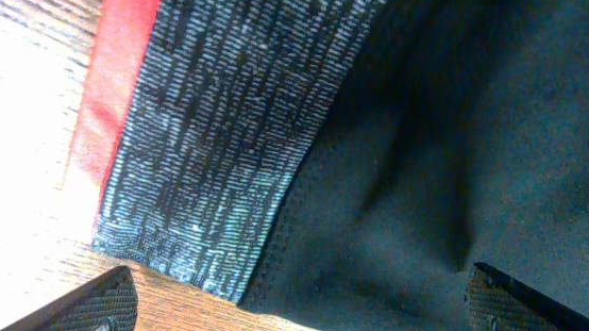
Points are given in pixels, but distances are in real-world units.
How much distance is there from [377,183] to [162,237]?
5.6 cm

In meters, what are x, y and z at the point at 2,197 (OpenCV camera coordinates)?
(-0.073, 0.008, 0.088)

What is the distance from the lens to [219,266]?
0.090 meters

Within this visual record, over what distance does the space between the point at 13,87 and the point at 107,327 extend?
2.30 inches

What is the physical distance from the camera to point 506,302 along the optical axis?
0.076 m

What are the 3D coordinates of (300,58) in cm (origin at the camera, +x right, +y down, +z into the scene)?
(0.1, -2.2, 7.0)

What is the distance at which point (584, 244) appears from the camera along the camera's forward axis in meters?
0.096

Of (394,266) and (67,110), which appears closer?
(67,110)

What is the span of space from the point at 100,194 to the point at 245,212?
0.035 metres

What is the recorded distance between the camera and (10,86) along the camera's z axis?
75 mm

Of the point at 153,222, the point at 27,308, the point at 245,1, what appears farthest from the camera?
the point at 27,308

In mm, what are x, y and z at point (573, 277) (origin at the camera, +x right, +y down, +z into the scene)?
(86, 34, 103)

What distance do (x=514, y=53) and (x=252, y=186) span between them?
66 millimetres

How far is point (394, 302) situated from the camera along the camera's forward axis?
4.11 inches

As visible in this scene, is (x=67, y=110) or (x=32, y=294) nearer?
(x=67, y=110)

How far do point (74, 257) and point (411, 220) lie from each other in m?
0.093

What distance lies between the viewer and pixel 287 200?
0.085 meters

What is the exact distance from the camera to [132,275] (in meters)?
0.100

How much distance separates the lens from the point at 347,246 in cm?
9.4

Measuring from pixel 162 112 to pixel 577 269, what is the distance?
0.124 meters

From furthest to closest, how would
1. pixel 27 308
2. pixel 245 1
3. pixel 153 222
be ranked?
1. pixel 27 308
2. pixel 153 222
3. pixel 245 1

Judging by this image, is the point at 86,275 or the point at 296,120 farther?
the point at 86,275

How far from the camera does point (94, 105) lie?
2.96 inches
